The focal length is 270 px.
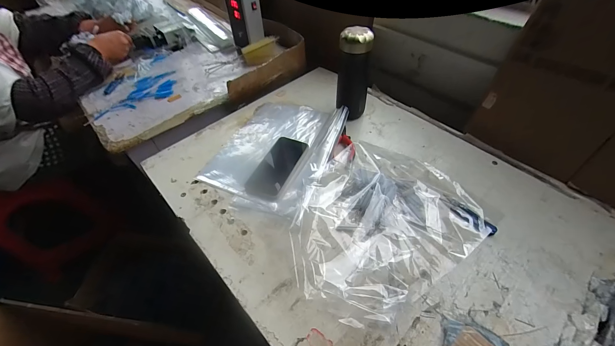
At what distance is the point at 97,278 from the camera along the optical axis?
934mm

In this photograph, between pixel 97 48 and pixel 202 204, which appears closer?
pixel 202 204

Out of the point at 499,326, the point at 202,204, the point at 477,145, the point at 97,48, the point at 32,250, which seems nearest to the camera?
the point at 499,326

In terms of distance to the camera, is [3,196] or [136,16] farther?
[136,16]

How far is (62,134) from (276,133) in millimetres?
756

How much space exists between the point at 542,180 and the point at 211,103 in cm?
78.8

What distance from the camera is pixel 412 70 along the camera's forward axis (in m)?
0.780

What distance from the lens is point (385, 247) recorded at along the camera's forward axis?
0.446 metres

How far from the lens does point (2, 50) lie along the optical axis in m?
0.816

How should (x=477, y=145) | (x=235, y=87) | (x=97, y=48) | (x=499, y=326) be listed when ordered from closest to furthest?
(x=499, y=326) < (x=477, y=145) < (x=235, y=87) < (x=97, y=48)

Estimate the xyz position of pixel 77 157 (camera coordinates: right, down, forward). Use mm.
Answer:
(-774, -52, 896)

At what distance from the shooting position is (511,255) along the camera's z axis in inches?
17.60

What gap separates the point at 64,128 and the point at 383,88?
3.381ft

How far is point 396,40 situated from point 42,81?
96.7 cm

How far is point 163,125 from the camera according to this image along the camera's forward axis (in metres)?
0.665

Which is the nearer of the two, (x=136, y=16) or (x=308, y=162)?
(x=308, y=162)

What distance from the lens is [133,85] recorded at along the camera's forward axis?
0.812 metres

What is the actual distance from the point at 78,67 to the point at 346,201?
868 mm

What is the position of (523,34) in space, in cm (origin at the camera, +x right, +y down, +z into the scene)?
(43.9, -28.1, 54.0)

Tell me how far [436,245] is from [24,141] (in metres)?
1.169

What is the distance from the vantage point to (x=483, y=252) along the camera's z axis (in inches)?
17.72

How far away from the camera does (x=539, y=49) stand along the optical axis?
1.742ft

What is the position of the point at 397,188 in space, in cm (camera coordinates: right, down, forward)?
(17.7, 3.1, 52.2)
